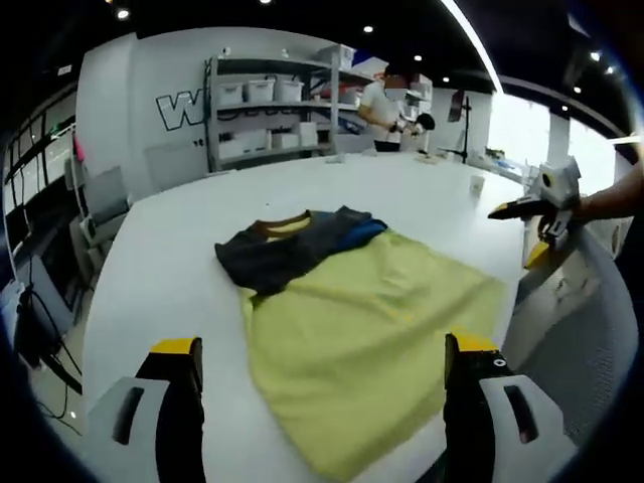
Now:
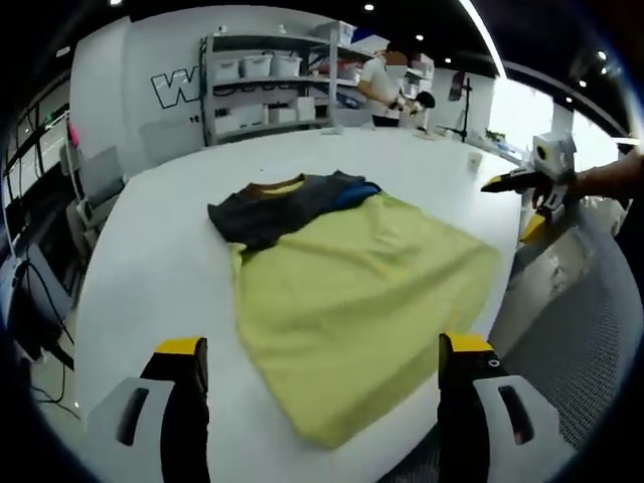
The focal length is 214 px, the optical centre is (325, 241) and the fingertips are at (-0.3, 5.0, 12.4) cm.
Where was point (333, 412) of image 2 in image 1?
[345, 453]
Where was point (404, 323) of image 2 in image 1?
[412, 367]
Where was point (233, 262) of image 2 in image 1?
[244, 308]
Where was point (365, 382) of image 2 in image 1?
[376, 424]
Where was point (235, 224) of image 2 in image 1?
[244, 267]
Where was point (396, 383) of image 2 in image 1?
[405, 424]
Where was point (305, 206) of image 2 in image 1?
[313, 248]
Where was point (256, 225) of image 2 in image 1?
[264, 268]
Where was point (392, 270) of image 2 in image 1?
[400, 313]
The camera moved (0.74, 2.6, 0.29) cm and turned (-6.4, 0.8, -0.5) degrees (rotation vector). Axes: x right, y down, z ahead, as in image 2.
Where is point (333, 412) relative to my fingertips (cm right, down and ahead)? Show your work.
Match in image 1: (345, 453)
Lens distortion: too large to triangulate
Depth by eye ≈ 11.5 cm
Right of the camera ≈ 0.5 cm
Down from the camera ≈ 12.1 cm
Offset = (right, down, depth) - fingertips = (0.5, 12.1, 11.5) - (-0.3, 5.0, 12.4) = (0.8, 7.1, -0.9) cm
Would closing now pinch that exact spot? no
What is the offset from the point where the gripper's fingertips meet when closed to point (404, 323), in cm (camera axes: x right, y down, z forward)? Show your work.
Match in image 1: (412, 367)
Lens distortion: too large to triangulate
Depth by eye ≈ 18.3 cm
Right of the camera ≈ 7.4 cm
Down from the camera ≈ 7.8 cm
Offset = (right, down, depth) - fingertips = (7.4, 7.8, 18.3) - (-0.3, 5.0, 12.4) = (7.7, 2.8, 5.9) cm
Would closing now pinch that exact spot? no
